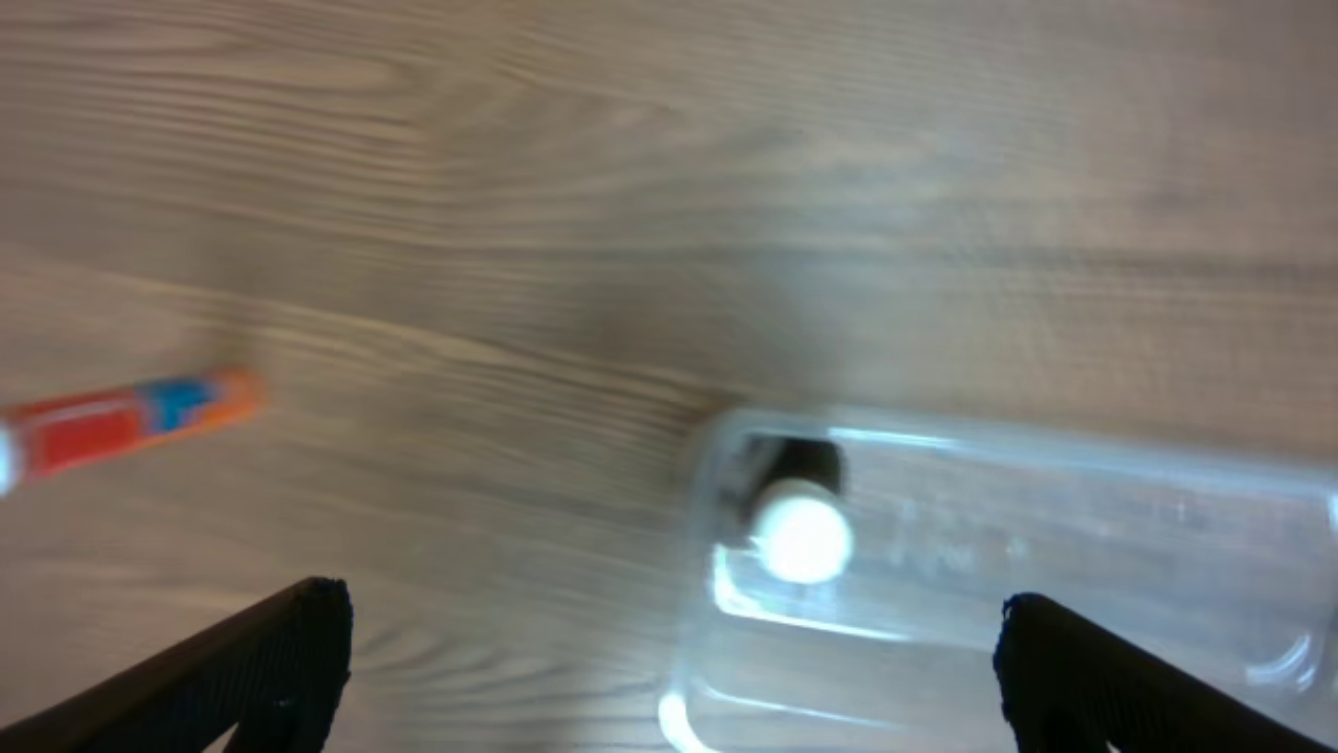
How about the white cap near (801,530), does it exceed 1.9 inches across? nope
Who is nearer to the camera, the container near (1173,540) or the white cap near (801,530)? white cap
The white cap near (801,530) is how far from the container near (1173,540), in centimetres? 22.8
